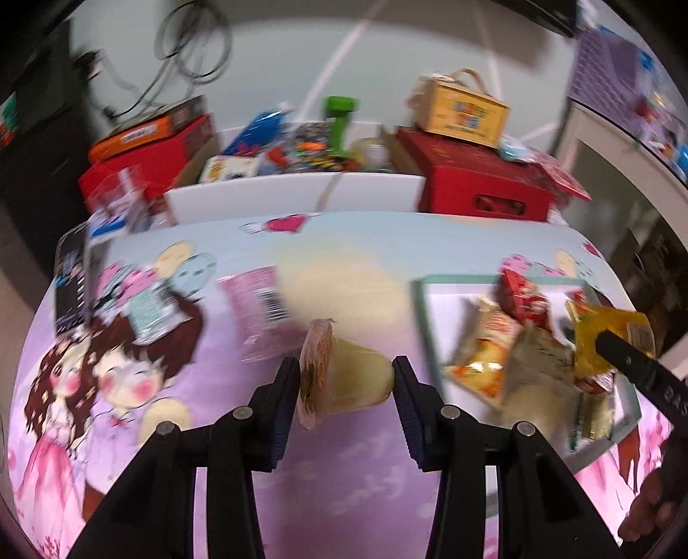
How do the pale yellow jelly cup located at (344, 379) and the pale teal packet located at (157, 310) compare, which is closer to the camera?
I'd say the pale yellow jelly cup.

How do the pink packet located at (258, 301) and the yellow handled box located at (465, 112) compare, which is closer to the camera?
I'd say the pink packet.

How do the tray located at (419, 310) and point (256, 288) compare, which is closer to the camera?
I'd say point (256, 288).

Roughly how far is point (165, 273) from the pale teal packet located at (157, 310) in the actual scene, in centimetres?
Somewhere around 7.8 centimetres.

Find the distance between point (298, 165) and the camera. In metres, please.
Approximately 0.468 metres.

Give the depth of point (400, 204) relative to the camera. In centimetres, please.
Approximately 39.8 centimetres.

